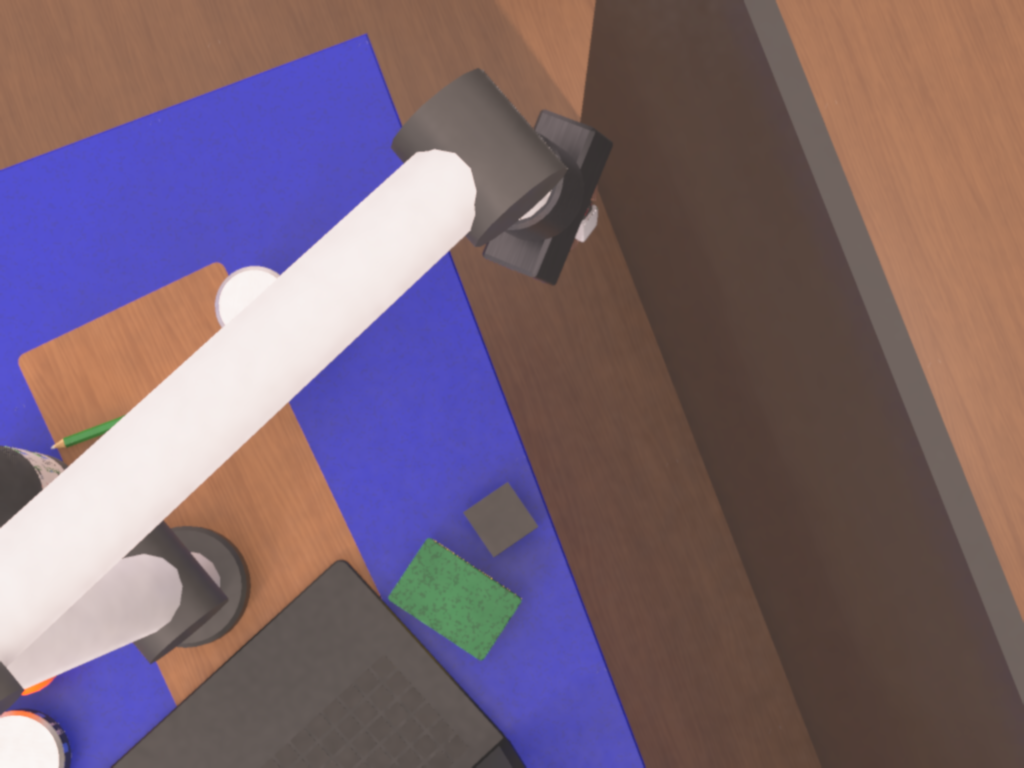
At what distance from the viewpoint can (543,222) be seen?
140.8 centimetres

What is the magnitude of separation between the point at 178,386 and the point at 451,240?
8.24 inches

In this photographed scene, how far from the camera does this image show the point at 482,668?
1781mm

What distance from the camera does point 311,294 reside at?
1.245 m

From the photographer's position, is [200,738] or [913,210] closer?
[200,738]

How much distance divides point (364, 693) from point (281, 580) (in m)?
0.125

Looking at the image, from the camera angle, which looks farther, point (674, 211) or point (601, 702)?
point (674, 211)

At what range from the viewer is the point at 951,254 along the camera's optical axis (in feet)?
8.949

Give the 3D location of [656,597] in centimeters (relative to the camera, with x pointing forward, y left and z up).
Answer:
(269.1, -19.3, -28.6)

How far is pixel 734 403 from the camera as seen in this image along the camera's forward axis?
216.4 centimetres

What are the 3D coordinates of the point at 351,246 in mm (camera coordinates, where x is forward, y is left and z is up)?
(1263, 101, 86)

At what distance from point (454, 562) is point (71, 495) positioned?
0.625 metres

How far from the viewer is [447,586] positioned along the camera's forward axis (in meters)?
1.750

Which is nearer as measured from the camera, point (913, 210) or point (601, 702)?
point (601, 702)

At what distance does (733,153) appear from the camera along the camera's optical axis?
1603 mm

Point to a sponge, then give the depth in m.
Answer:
(455, 598), 1.749 m

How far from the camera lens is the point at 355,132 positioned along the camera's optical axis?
1823 millimetres
